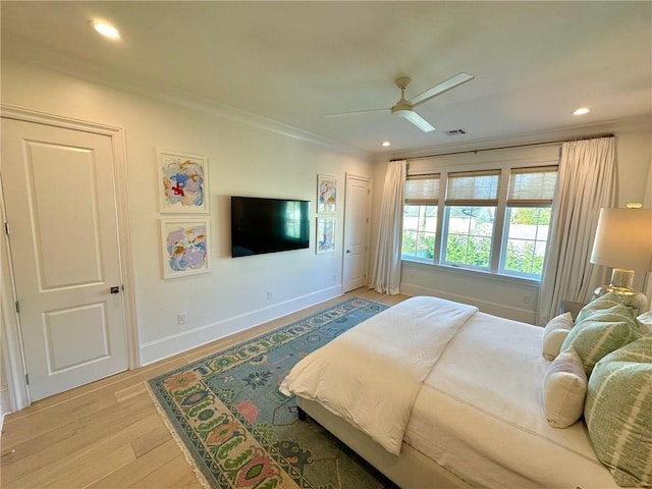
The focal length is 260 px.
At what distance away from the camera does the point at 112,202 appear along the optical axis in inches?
88.6

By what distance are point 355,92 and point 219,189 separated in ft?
5.76

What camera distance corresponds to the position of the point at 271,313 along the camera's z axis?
3.62 metres

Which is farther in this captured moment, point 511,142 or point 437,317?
point 511,142

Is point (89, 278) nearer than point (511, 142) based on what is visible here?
Yes

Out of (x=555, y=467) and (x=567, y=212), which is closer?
(x=555, y=467)

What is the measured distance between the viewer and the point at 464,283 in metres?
4.26

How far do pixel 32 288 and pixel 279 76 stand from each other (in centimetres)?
255

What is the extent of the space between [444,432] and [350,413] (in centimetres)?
49

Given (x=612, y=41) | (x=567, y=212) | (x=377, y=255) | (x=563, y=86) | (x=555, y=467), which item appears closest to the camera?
(x=555, y=467)

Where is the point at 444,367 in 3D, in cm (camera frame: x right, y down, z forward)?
(73, 76, 161)

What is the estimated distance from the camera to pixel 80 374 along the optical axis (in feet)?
7.32

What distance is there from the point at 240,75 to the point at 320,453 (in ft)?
9.50

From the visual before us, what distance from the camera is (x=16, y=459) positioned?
5.21 feet

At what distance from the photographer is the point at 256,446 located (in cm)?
172

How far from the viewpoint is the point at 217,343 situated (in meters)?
2.99

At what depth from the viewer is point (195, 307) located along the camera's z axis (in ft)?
9.41

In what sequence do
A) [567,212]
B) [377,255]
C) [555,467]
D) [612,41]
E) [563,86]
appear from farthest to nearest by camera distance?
[377,255], [567,212], [563,86], [612,41], [555,467]

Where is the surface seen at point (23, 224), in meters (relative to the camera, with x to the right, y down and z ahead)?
(-2.22, -0.15, 1.91)

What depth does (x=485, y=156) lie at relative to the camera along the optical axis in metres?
3.92

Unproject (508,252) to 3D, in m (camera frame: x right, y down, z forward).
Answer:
(2.75, 0.12, 3.91)

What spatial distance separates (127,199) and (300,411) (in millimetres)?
2310

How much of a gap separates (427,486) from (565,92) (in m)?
3.21
